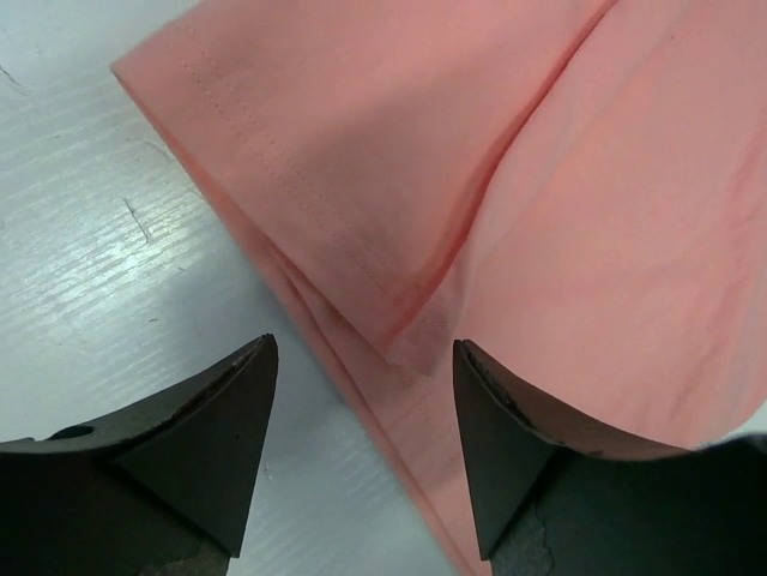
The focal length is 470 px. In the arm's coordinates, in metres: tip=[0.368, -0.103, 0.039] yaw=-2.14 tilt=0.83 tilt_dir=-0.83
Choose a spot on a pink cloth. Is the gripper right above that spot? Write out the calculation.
Pink cloth: at (525, 179)
Going straight down, the gripper lands at: (346, 331)
Offset right in the picture ≈ 0.071 m
Offset up in the picture ≈ 0.058 m
Picture right, in the arm's axes = (cos(yaw), sin(yaw)) = (cos(-2.14), sin(-2.14)) = (-0.539, -0.842)
Picture up, in the arm's axes = (-sin(yaw), cos(yaw)) = (0.842, -0.539)
Move = offset right · picture right + offset up · picture up = 0.071 · (-0.539, -0.842) + 0.058 · (0.842, -0.539) = (0.011, -0.091) m
Target = tip + move = (0.368, -0.103) + (0.011, -0.091) = (0.379, -0.194) m
Distance to move = √(0.011² + (-0.091)²) = 0.092 m
Lined up (within 0.02 m)? 0.092 ≥ 0.02, so no
